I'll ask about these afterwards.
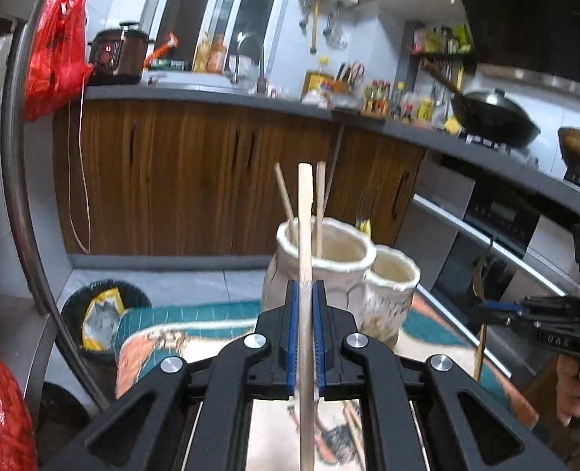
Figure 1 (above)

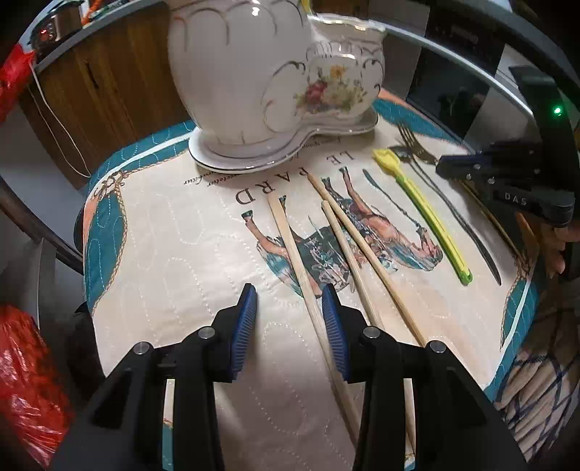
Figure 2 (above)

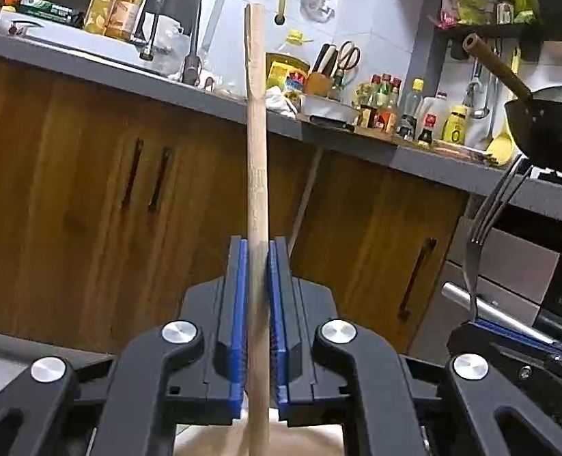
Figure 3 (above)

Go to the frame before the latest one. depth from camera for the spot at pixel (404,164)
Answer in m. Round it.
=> 0.18 metres.
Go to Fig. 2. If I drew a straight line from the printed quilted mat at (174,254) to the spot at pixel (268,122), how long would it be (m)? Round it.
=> 0.11 metres.
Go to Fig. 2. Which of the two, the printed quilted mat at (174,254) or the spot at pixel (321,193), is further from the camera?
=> The spot at pixel (321,193).
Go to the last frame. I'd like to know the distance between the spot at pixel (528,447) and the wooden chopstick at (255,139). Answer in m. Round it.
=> 0.11 metres.
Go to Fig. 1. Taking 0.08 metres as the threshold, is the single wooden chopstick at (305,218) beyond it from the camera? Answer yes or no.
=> Yes.
